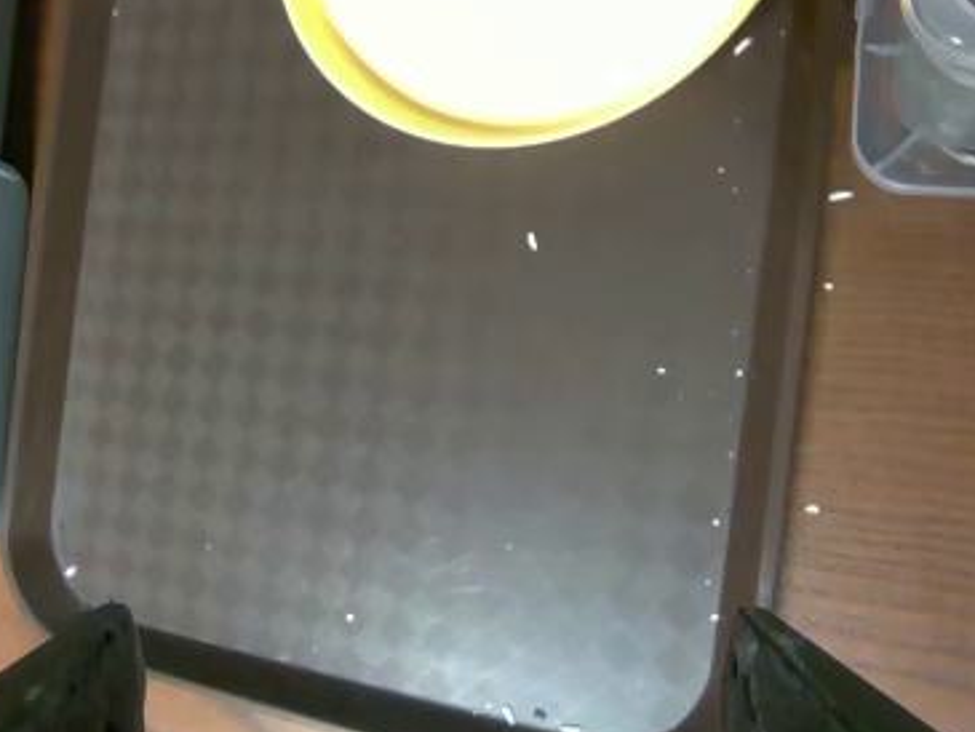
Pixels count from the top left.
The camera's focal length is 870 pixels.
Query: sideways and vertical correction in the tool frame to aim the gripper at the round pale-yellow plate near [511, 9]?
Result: Right 0.030 m; up 0.059 m.
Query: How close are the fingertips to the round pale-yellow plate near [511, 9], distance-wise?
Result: ~0.267 m.
